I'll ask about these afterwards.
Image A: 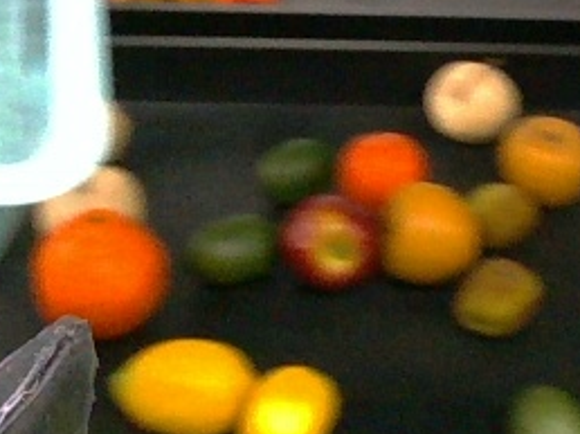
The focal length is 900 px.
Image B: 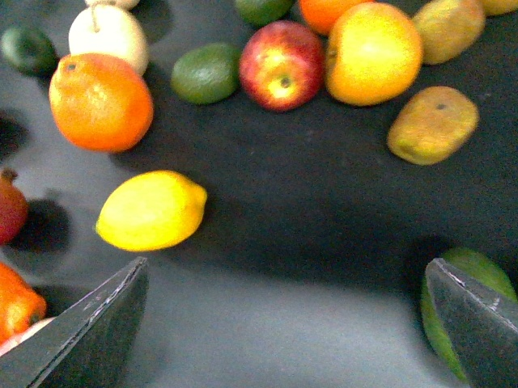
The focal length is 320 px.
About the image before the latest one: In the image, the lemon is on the left.
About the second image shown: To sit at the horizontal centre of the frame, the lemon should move right.
